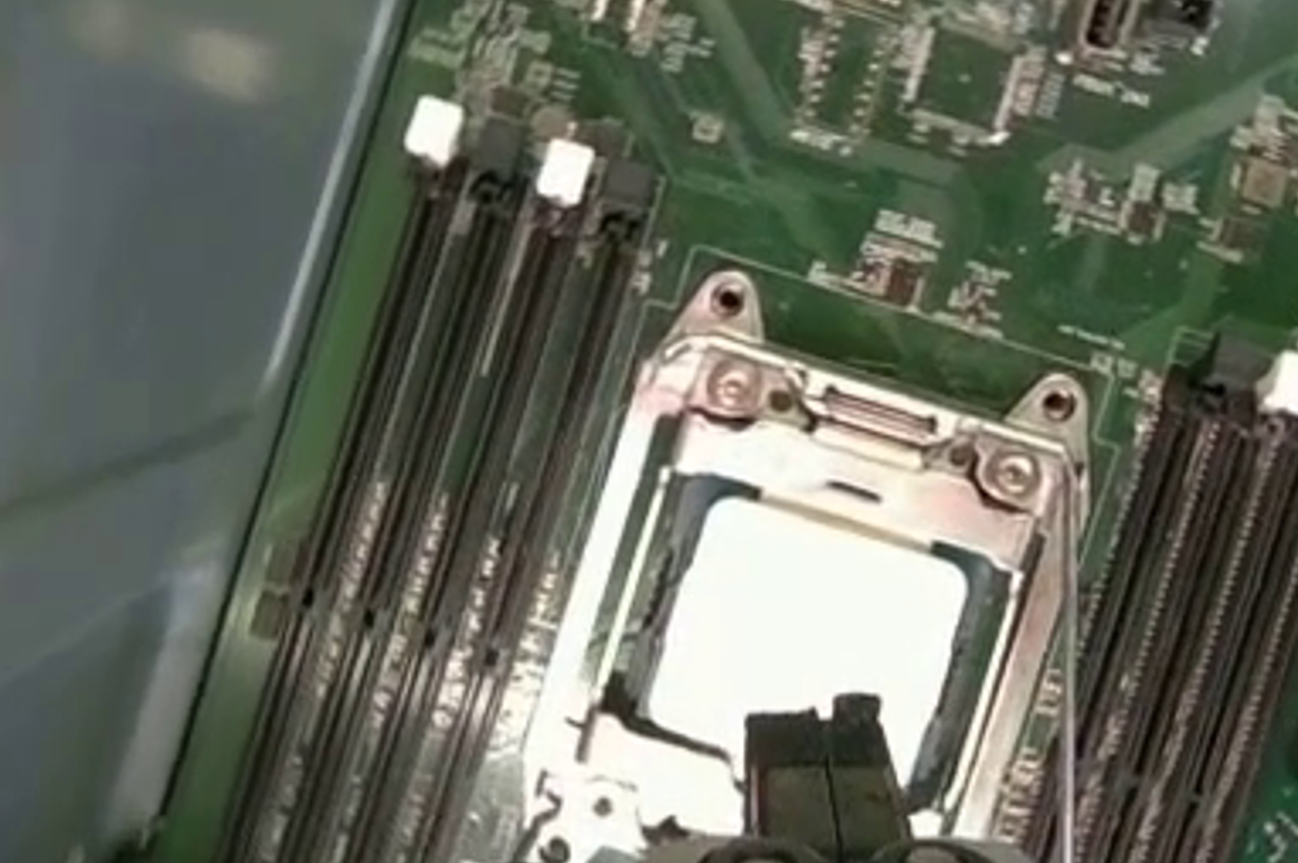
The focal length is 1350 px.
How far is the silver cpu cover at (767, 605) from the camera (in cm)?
21.7
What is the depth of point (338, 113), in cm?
20.6
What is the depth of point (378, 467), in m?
0.217
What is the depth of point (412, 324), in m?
0.215
